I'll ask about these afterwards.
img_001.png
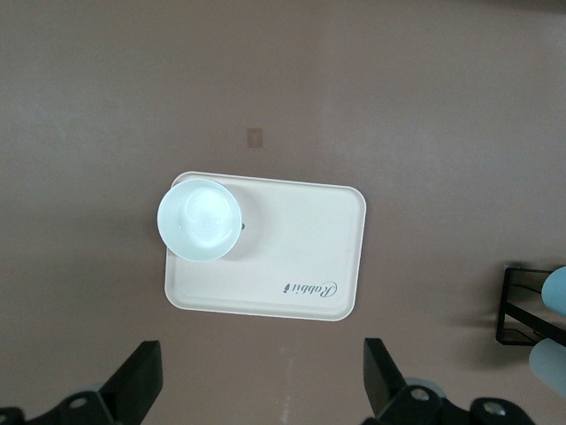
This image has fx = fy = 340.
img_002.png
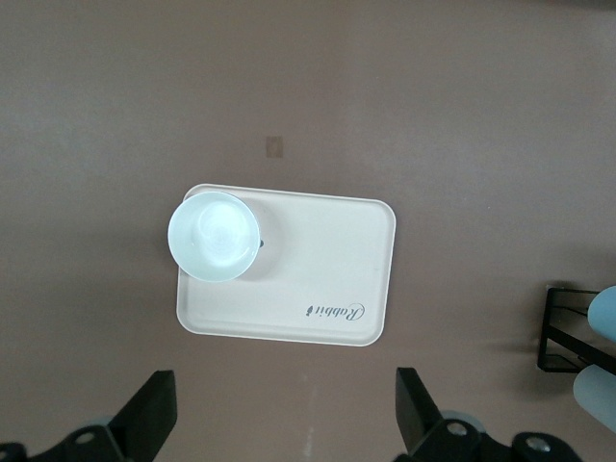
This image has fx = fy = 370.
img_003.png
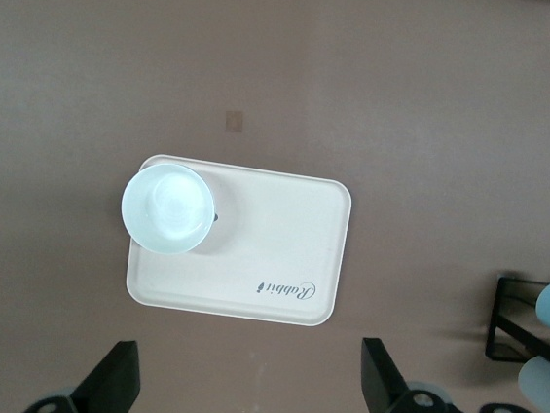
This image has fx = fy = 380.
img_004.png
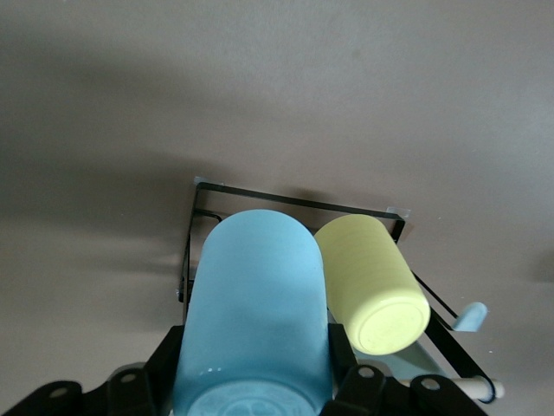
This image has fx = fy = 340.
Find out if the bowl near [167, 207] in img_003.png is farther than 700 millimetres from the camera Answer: No.
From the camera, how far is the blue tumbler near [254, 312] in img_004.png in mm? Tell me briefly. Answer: Maybe 117 millimetres.
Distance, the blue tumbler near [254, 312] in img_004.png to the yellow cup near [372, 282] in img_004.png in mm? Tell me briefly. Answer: I'd say 130 millimetres.
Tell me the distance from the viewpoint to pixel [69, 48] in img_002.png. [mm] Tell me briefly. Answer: Approximately 510 millimetres.
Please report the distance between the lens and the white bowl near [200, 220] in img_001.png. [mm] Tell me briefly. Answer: It's roughly 525 millimetres from the lens.
